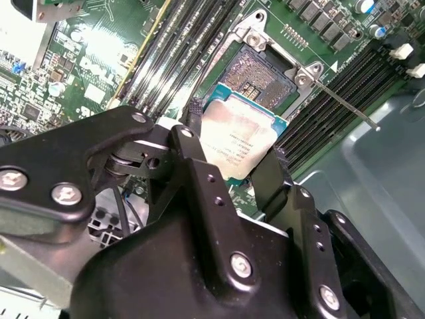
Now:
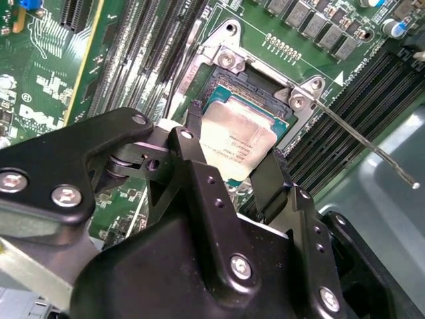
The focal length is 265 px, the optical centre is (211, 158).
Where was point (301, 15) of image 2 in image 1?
[312, 12]
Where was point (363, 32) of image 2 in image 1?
[355, 32]
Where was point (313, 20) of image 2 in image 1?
[320, 17]
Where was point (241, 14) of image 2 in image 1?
[268, 7]
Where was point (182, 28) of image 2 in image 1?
[224, 10]
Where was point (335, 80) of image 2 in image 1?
[331, 67]
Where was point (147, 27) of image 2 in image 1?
[197, 6]
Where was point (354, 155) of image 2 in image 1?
[339, 130]
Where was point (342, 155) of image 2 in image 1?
[330, 129]
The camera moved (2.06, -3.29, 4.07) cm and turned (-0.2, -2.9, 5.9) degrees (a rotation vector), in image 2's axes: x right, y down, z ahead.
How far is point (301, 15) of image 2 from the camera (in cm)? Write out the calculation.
Match in image 1: (312, 12)
Lens distortion: small
Corrected for the turn = (312, 12) rotated by (0.2, 2.9, -5.9) degrees = (312, -3)
Parallax in y = -3 − 15 = -18 px
Pixels from centre = -3 − 158 = -161 px
Depth = (focal length × move down − pixels from centre × move ahead) / parallax = (265 × (-3.29) − (-161) × 4.07) / (-18) = (-871.85 − (-655.27)) / (-18) = -216.58 / (-18) = 12.0 cm
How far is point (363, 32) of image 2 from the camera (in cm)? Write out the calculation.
Match in image 1: (355, 32)
Lens distortion: small
Corrected for the turn = (355, 32) rotated by (0.2, 2.9, -5.9) degrees = (359, 12)
Parallax in y = 12 − 32 = -20 px
Pixels from centre = 12 − 158 = -146 px
Depth = (focal length × move down − pixels from centre × move ahead) / parallax = (265 × (-3.29) − (-146) × 4.07) / (-20) = (-871.85 − (-594.22)) / (-20) = -277.63 / (-20) = 13.9 cm
